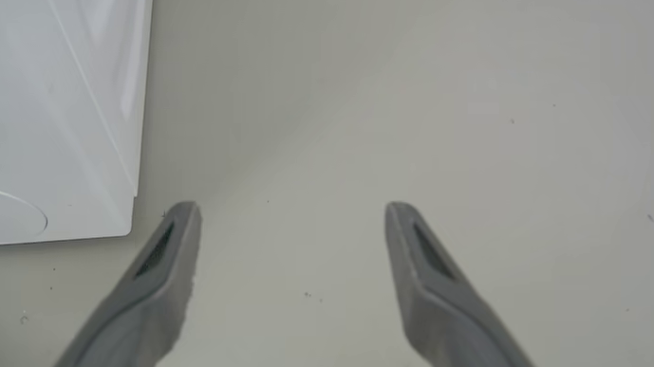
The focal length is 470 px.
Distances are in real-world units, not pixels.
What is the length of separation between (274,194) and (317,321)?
5.66 inches

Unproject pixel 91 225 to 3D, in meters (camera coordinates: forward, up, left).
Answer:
(0.404, -0.037, 0.211)

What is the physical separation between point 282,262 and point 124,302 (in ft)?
1.258

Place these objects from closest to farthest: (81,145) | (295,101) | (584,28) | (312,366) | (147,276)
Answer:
(147,276)
(81,145)
(312,366)
(295,101)
(584,28)

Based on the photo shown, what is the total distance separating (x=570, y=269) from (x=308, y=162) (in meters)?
0.286

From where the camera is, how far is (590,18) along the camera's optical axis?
708mm

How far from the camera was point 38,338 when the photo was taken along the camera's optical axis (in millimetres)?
393

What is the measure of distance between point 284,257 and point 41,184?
22.5cm

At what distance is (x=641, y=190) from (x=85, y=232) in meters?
0.581

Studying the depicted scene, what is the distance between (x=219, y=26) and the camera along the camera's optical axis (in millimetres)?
644

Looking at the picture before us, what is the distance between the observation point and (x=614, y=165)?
0.558m

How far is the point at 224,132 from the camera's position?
1.783 feet

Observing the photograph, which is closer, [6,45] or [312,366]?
[6,45]

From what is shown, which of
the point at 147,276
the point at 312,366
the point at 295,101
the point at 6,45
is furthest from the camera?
the point at 295,101

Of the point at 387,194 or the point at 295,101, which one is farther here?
the point at 295,101

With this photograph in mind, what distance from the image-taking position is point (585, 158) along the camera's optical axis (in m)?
0.561

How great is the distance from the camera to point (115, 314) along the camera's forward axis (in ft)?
0.252

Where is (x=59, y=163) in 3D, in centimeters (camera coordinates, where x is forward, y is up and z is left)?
(31.9, 1.5, 19.1)

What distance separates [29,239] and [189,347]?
17.7cm

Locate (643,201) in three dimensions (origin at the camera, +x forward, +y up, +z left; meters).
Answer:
(0.533, -0.019, -0.341)

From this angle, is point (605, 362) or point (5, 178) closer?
point (5, 178)

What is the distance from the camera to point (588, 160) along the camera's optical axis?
560mm

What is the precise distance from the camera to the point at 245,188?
503mm
